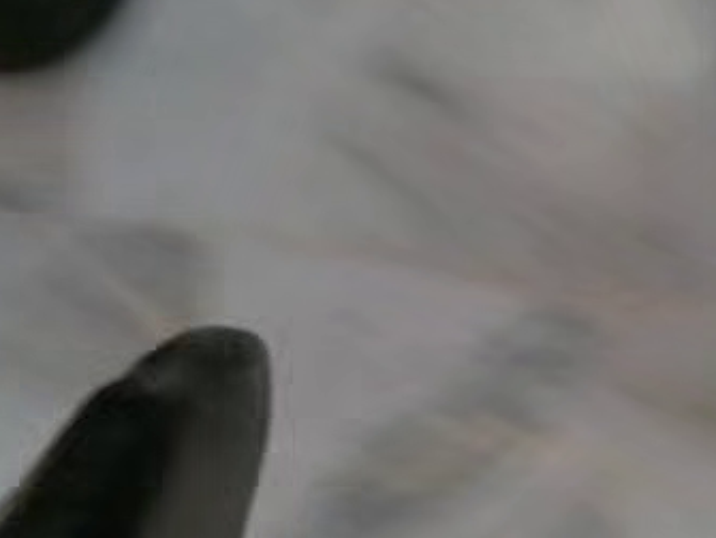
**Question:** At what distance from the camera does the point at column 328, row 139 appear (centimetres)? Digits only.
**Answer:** 80.7

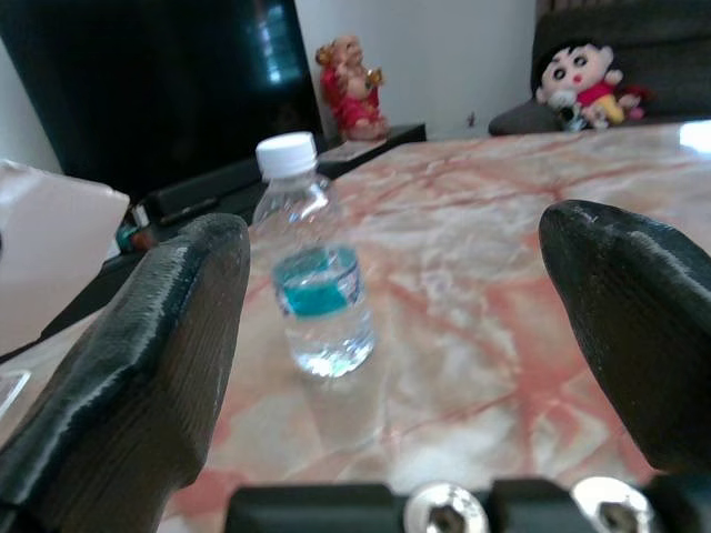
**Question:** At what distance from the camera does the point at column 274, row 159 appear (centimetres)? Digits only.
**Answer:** 23.0

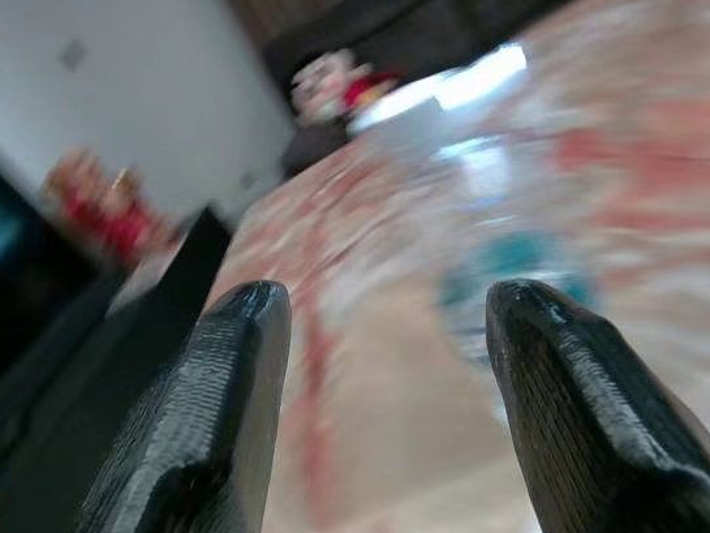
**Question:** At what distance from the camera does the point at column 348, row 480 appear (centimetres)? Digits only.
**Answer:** 25.3

